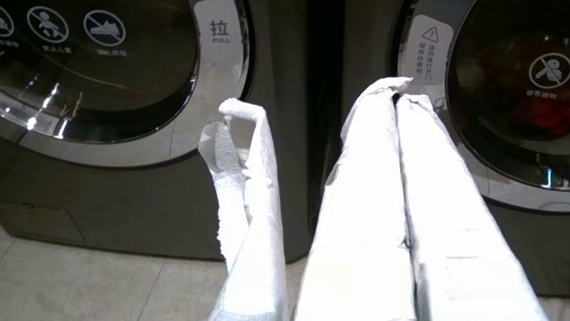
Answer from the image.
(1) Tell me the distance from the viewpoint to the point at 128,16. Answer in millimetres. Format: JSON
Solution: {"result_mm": 671}
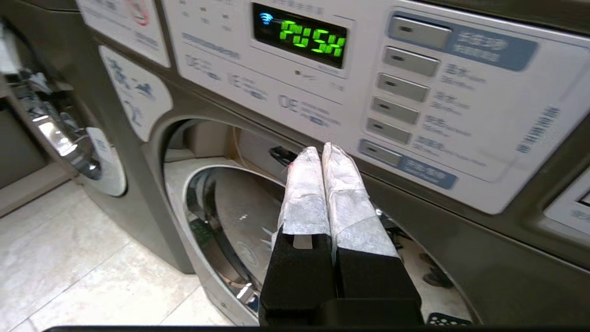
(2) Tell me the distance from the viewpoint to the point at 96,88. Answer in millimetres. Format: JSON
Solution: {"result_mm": 519}
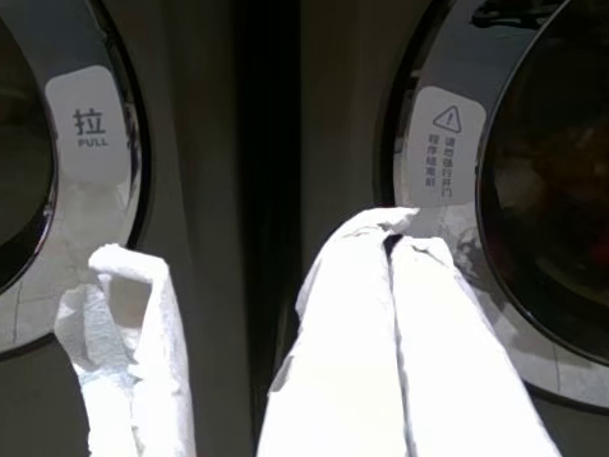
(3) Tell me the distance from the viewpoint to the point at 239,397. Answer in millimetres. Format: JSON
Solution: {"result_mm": 886}
